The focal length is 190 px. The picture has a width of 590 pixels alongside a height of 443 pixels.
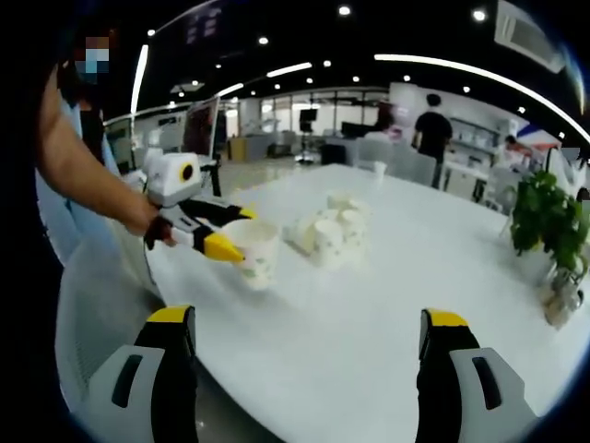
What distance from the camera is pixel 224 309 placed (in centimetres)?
27.9

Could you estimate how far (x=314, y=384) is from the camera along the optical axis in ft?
0.589

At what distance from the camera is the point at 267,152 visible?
17.921ft

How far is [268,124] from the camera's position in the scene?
5.601 metres

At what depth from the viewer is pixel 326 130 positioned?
219.42 inches

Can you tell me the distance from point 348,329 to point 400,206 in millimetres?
552

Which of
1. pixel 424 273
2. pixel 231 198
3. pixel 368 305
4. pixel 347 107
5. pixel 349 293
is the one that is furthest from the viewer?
pixel 347 107

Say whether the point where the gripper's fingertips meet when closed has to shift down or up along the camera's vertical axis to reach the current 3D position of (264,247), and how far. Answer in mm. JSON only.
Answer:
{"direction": "up", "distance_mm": 27}

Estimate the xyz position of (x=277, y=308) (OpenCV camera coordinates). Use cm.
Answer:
(-4.5, 13.6, 29.0)

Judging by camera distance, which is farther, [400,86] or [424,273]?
[400,86]

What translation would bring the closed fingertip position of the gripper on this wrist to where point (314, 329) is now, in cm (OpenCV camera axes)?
(0.3, 9.9, 12.9)

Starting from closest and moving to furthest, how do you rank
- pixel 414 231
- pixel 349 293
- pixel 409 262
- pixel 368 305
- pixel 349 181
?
pixel 368 305, pixel 349 293, pixel 409 262, pixel 414 231, pixel 349 181

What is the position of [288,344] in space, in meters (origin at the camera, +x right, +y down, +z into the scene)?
(-0.024, 0.167, 0.232)

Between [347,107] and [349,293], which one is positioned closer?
[349,293]

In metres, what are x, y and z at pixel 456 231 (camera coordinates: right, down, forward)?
(0.507, 0.025, 0.510)

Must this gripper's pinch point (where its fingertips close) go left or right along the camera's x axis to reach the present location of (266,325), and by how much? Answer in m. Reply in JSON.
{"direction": "left", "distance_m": 0.069}

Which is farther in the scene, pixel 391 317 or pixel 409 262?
pixel 409 262

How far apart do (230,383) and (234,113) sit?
22.424 ft

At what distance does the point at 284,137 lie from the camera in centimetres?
583.7

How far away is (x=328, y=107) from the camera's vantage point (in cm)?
533.7

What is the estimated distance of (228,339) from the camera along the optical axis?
0.232 m

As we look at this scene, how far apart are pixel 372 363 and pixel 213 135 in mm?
731

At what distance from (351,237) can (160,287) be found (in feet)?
1.356

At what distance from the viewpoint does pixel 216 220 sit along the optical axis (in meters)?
0.276

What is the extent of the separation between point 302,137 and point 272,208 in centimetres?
544.3

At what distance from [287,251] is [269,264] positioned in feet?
0.609

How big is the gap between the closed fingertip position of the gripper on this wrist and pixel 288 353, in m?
0.155
